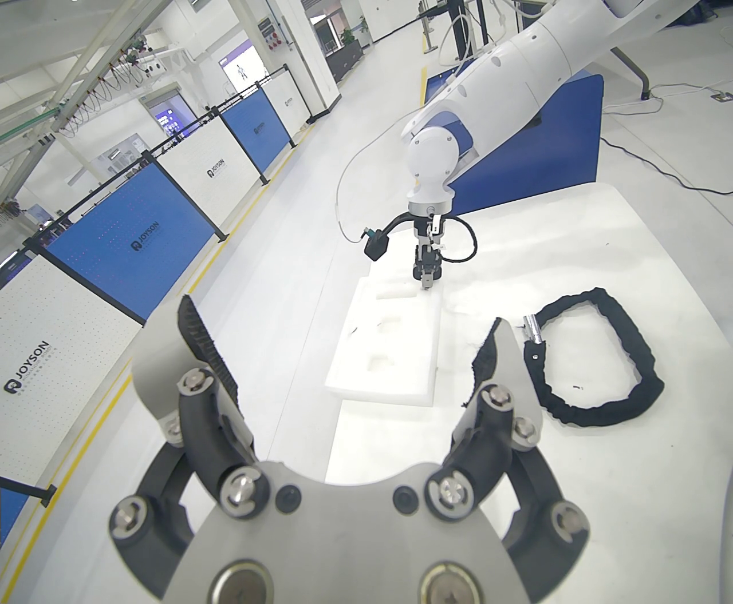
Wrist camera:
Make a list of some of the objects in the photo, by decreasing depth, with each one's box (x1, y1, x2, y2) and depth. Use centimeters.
wall-mounted screen: [219, 40, 268, 92], 523.8 cm
wall-mounted screen: [149, 93, 198, 137], 520.9 cm
white partition panel: [262, 71, 310, 137], 491.7 cm
blue partition panel: [222, 89, 289, 173], 419.4 cm
white partition panel: [159, 118, 259, 226], 340.2 cm
blue partition panel: [48, 164, 214, 319], 254.1 cm
blue partition panel: [430, 71, 604, 214], 64.6 cm
white foam block: [325, 277, 442, 407], 53.4 cm

